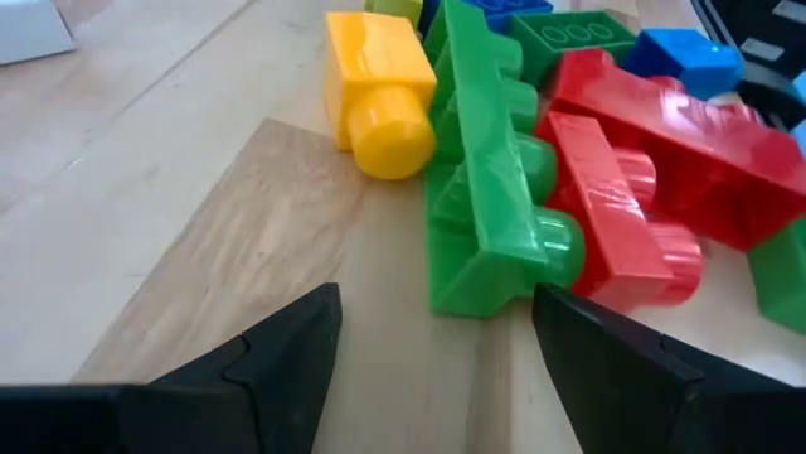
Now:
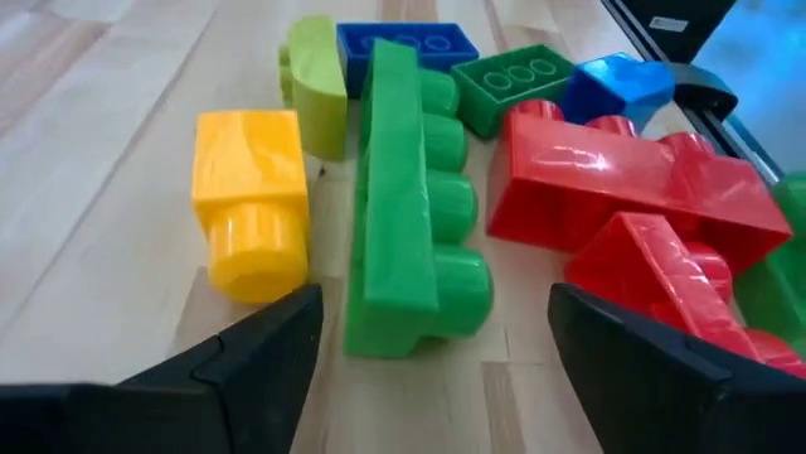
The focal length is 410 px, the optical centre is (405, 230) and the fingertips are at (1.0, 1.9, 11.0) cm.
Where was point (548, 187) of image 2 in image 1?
[590, 111]
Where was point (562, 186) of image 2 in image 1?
[604, 113]
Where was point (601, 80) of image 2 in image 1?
[663, 45]
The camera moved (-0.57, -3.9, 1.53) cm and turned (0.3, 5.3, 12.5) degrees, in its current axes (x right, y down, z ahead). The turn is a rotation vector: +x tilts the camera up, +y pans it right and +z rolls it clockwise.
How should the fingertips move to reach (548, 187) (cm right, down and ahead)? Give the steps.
Same point in image 1: (590, 111)
Lens distortion: small
Corrected for the turn = (590, 111) rotated by (-0.3, -5.3, -12.5) degrees = (518, 85)
Disparity in y = 85 − 187 = -102 px
Pixels from centre = 85 − 230 = -145 px
Depth = (focal length × move down − pixels from centre × move ahead) ÷ disparity = (410 × (-3.9) − (-145) × 1.53) ÷ (-102) = (-1599 − (-221.85)) ÷ (-102) = -1377.15 ÷ (-102) = 13.5 cm
Right of the camera = (x − centre x) × depth ÷ focal length = (548 − 405) × 13.5 ÷ 410 = 4.7 cm
Down from the camera = (y − centre y) × depth ÷ focal length = (187 − 230) × 13.5 ÷ 410 = -1.4 cm
Offset = (right, down, depth) − fingertips = (4.7, -1.4, 13.5) − (1.0, 1.9, 11.0) = (3.7, -3.3, 2.5) cm
Is that point where the fingertips would close? no
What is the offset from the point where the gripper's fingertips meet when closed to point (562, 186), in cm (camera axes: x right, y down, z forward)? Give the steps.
Same point in image 1: (604, 113)
Lens distortion: small
Corrected for the turn = (604, 113) rotated by (-0.3, -5.3, -12.5) degrees = (531, 85)
Disparity in y = 85 − 186 = -101 px
Pixels from centre = 85 − 230 = -145 px
Depth = (focal length × move down − pixels from centre × move ahead) ÷ disparity = (410 × (-3.9) − (-145) × 1.53) ÷ (-101) = (-1599 − (-221.85)) ÷ (-101) = -1377.15 ÷ (-101) = 13.6 cm
Right of the camera = (x − centre x) × depth ÷ focal length = (562 − 405) × 13.6 ÷ 410 = 5.2 cm
Down from the camera = (y − centre y) × depth ÷ focal length = (186 − 230) × 13.6 ÷ 410 = -1.5 cm
Offset = (right, down, depth) − fingertips = (5.2, -1.5, 13.6) − (1.0, 1.9, 11.0) = (4.2, -3.4, 2.6) cm
Is that point where the fingertips would close? no
